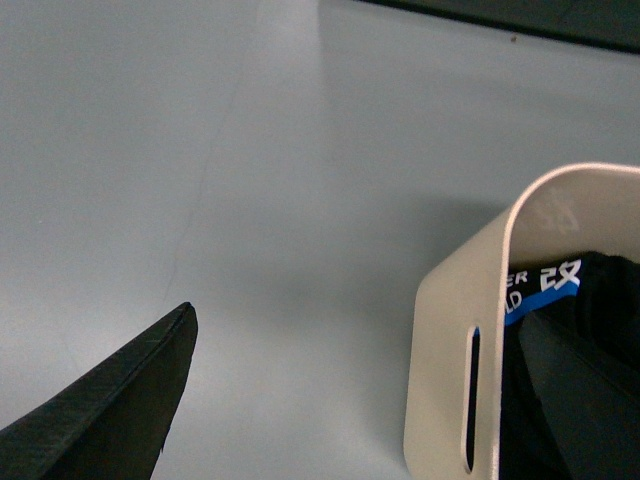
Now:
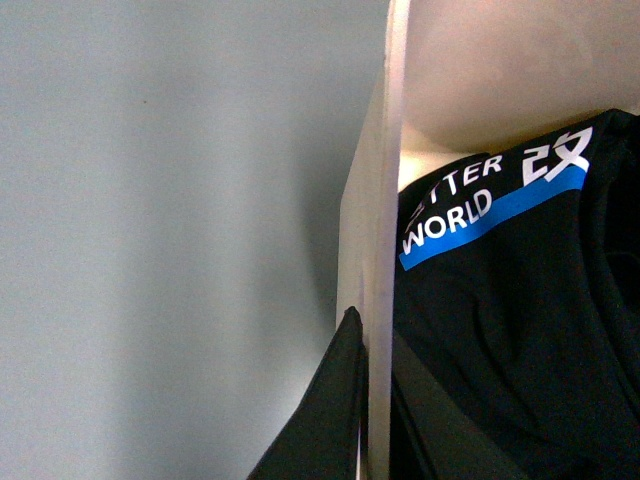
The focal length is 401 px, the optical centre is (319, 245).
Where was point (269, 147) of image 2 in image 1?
[356, 178]
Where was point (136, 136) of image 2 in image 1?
[232, 158]
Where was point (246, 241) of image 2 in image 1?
[330, 266]
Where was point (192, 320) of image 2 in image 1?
[274, 337]
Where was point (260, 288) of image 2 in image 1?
[341, 312]
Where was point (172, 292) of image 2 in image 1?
[257, 309]
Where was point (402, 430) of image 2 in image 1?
on the gripper
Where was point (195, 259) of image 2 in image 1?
[280, 279]
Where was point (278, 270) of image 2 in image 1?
[359, 296]
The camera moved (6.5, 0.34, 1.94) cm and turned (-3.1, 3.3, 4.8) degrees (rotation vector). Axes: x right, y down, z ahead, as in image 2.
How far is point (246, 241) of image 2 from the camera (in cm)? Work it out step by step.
Match in image 1: (330, 266)
Lens distortion: small
With the camera's turn undone = (330, 266) rotated by (3.1, -3.3, -4.8) degrees = (308, 244)
Parallax in x = 308 - 246 = 62 px
Pixels from centre = 308 - 319 = -11 px
Depth = (focal length * move right - pixels from centre * move ahead) / parallax = (401 * 6.5 - (-11) * 1.94) / 62 = (2606.5 - (-21.34)) / 62 = 2627.84 / 62 = 42.4 cm
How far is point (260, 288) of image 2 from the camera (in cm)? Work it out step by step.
Match in image 1: (341, 312)
Lens distortion: small
With the camera's turn undone = (341, 312) rotated by (3.1, -3.3, -4.8) degrees = (322, 289)
Parallax in x = 322 - 260 = 62 px
Pixels from centre = 322 - 319 = 3 px
Depth = (focal length * move right - pixels from centre * move ahead) / parallax = (401 * 6.5 - 3 * 1.94) / 62 = (2606.5 - 5.82) / 62 = 2600.68 / 62 = 41.9 cm
